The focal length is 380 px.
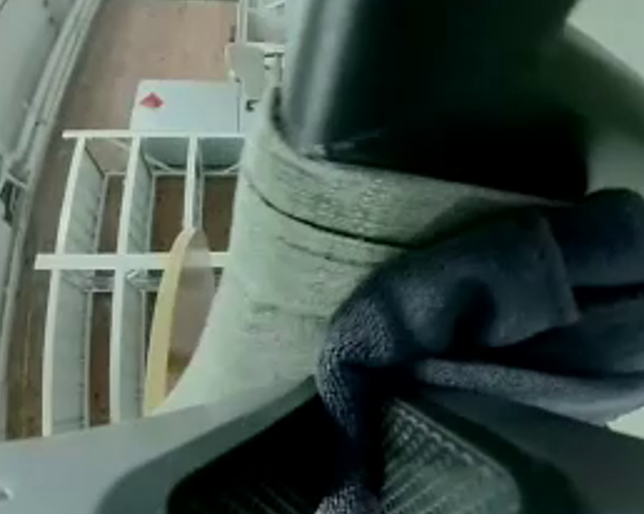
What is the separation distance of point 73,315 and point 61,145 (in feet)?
5.280

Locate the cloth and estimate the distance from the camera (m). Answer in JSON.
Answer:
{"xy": [527, 293], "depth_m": 0.093}

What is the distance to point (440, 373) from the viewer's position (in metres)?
0.098

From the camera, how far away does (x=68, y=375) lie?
86.32 inches

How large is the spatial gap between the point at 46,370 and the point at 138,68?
2.849 m

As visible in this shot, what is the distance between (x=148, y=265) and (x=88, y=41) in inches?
114.13

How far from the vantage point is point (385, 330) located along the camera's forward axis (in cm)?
9.5

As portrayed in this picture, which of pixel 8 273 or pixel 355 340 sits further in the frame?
pixel 8 273

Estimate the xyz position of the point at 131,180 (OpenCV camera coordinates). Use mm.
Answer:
(-1281, -475, 2369)

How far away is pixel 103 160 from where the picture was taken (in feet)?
9.322

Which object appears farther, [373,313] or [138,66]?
[138,66]

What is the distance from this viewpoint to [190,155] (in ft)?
8.239

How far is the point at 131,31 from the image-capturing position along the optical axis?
3.403 metres

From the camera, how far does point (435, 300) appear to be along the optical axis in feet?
0.307

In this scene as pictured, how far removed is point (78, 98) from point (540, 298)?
4097 millimetres

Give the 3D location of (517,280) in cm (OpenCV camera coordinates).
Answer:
(5.1, 0.7, 9.3)

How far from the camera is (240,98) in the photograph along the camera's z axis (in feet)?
8.930
